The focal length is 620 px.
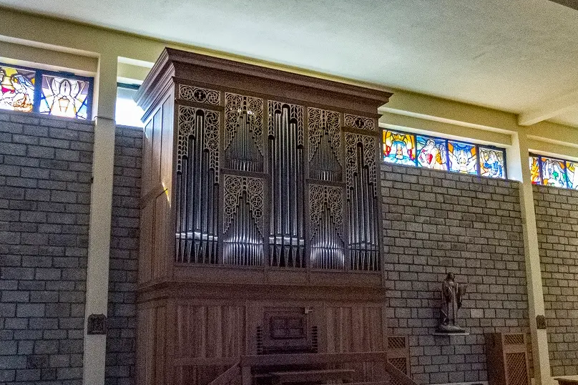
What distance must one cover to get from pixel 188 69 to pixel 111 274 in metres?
2.51

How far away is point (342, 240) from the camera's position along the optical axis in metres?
7.24

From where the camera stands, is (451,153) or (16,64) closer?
(16,64)

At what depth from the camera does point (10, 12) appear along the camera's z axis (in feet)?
23.4

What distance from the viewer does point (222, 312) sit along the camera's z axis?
6383 mm

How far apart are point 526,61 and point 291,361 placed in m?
5.40

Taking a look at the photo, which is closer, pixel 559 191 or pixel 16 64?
pixel 16 64

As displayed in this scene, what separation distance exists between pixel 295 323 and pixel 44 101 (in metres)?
3.93

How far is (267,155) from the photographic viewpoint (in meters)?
7.01

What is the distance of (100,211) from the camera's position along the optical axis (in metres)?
7.08

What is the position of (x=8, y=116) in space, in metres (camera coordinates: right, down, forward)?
(-3.17, -0.86, 6.98)

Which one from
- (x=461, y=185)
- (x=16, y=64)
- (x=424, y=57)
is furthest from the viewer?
(x=461, y=185)

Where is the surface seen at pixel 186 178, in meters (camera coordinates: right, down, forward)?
(-1.07, -0.15, 6.48)

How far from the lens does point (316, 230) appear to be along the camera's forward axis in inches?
280

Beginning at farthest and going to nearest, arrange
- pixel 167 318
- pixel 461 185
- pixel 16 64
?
pixel 461 185 > pixel 16 64 > pixel 167 318

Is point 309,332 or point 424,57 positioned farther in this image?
point 424,57

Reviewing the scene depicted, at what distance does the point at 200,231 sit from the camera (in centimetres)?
641

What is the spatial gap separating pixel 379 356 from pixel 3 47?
18.1 ft

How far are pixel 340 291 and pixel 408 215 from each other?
2.87m

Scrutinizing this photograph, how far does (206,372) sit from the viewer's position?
20.3 feet

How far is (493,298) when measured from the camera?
10011 mm

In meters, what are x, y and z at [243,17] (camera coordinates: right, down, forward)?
(-0.54, -2.08, 7.44)

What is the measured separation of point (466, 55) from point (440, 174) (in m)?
2.12
